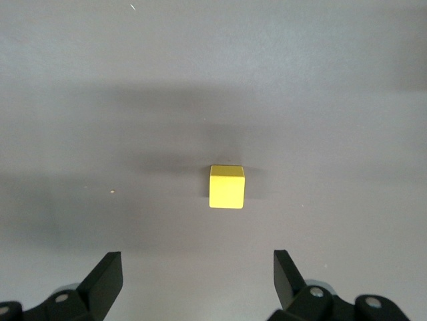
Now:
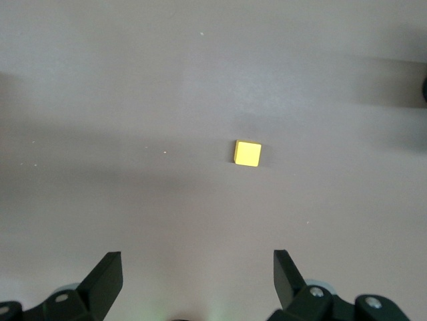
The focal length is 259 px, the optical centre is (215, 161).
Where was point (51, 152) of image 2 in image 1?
out of view
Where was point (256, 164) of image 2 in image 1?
[241, 206]
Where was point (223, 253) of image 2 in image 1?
[213, 308]
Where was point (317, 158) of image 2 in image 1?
[335, 180]
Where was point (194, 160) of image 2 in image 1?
[155, 198]
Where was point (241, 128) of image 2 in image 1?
[215, 148]
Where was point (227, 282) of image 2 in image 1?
out of view
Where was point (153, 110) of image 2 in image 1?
[85, 136]
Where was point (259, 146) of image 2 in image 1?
[241, 179]
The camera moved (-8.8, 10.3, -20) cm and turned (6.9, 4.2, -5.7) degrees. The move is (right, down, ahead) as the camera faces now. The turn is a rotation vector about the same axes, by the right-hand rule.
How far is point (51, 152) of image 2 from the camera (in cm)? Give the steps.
Same point in image 1: out of view, so can't triangulate
Depth ≈ 60.7 cm
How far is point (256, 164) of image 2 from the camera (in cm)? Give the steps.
Same point in image 1: (241, 206)
Lens distortion: small
Without the rotation = (241, 206) rotated by (-6.9, -4.2, 5.7) degrees = (216, 240)
Disparity in y = 240 - 164 = 76 px
Pixels from centre = 240 - 161 = 79 px
Depth = (focal length * move down - pixels from centre * move ahead) / disparity = (259 * 10.3 - 79 * (-20)) / 76 = (2667.7 - (-1580)) / 76 = 4247.7 / 76 = 55.9 cm
